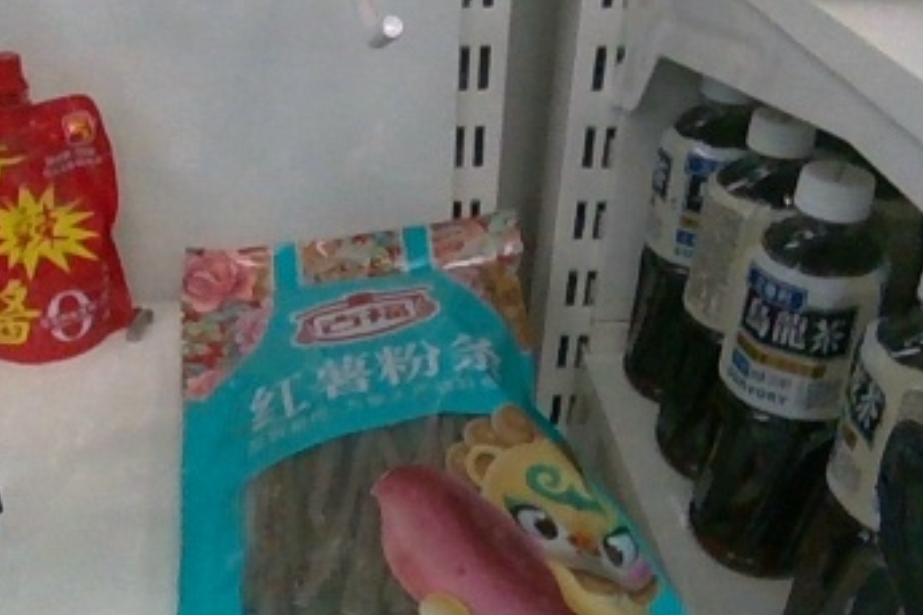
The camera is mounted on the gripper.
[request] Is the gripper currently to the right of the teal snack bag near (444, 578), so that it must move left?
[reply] No.
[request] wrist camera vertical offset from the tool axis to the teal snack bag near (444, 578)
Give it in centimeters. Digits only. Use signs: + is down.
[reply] +24.0
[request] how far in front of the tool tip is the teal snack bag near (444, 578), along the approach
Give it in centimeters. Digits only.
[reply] 20.8
